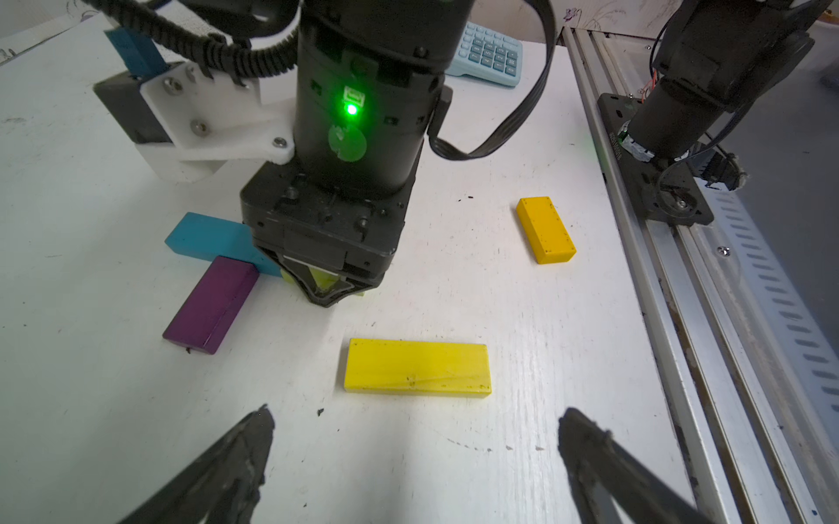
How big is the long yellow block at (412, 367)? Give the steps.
Real span: about 9.0 cm
Opposite edges: (346, 365), (489, 371)
Span in pixels = sqrt((489 - 346)^2 + (371 - 365)^2) = 143 px
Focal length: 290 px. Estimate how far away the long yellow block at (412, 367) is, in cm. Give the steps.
Distance from the camera = focal length * real span / span in pixels = 290 * 9.0 / 143 = 18.3 cm
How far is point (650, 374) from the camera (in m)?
0.21
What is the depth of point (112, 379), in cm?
18.0
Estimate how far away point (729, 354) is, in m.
0.22
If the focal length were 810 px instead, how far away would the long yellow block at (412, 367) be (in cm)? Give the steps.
Distance from the camera = focal length * real span / span in pixels = 810 * 9.0 / 143 = 51.0 cm
